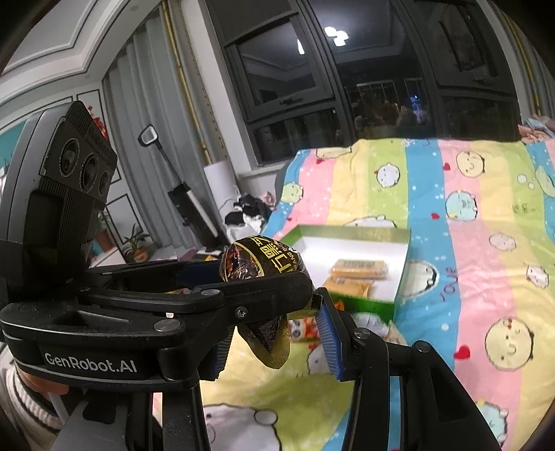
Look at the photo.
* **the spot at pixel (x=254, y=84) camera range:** 118.2cm.
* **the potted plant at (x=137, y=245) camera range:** 202.9cm.
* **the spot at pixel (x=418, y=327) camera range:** 24.3cm.
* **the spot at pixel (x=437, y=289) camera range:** 28.5cm.
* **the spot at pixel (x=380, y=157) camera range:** 57.3cm.
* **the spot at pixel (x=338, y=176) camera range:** 64.6cm.
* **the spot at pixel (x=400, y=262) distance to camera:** 38.4cm.
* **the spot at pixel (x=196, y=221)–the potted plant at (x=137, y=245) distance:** 117.0cm.
